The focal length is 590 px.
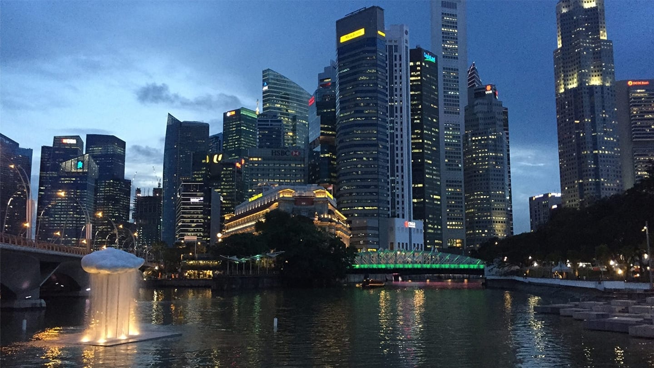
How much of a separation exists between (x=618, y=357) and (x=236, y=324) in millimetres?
30505

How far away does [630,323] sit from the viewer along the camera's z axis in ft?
140

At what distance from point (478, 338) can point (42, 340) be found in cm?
3060

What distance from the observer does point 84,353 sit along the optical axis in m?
34.3

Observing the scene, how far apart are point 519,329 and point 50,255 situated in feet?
180

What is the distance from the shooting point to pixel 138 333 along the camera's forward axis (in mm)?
41781

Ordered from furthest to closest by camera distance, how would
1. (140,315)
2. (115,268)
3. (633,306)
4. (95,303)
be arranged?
1. (140,315)
2. (633,306)
3. (95,303)
4. (115,268)

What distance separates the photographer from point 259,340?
134ft

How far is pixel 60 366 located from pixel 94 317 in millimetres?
31910

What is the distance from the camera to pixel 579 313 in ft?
172

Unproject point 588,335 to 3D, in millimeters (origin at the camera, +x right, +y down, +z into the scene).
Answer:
(19066, 10997, 42781)

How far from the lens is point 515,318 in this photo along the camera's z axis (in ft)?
189

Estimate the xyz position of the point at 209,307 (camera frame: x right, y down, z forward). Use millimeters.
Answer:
(-14613, 15404, 73125)

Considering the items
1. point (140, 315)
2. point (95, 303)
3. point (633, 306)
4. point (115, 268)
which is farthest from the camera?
point (140, 315)

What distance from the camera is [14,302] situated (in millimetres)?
70125

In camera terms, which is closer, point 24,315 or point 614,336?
point 614,336

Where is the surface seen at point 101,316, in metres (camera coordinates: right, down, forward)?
(-15.22, 8.97, 39.66)

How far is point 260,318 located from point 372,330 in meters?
14.6

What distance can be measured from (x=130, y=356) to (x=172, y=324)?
1855 cm

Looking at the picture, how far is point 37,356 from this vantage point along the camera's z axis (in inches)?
1334

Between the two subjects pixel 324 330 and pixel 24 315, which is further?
pixel 24 315

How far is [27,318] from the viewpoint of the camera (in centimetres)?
5975

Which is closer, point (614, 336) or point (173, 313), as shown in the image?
point (614, 336)
